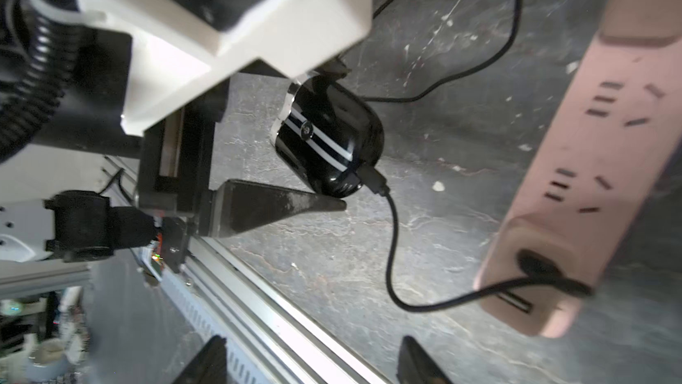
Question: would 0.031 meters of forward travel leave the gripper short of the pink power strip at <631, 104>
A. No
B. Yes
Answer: B. Yes

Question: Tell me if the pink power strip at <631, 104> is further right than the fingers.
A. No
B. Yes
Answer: B. Yes

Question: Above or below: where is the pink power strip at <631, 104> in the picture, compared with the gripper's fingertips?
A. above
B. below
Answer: A. above

